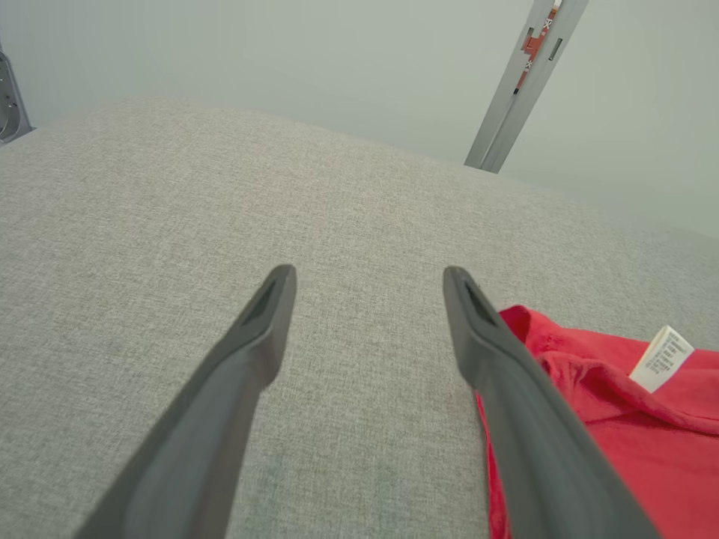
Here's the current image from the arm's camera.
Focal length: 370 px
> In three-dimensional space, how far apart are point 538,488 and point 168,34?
83.4 cm
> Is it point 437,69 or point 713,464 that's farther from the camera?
Point 437,69
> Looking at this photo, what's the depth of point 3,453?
14.3 cm
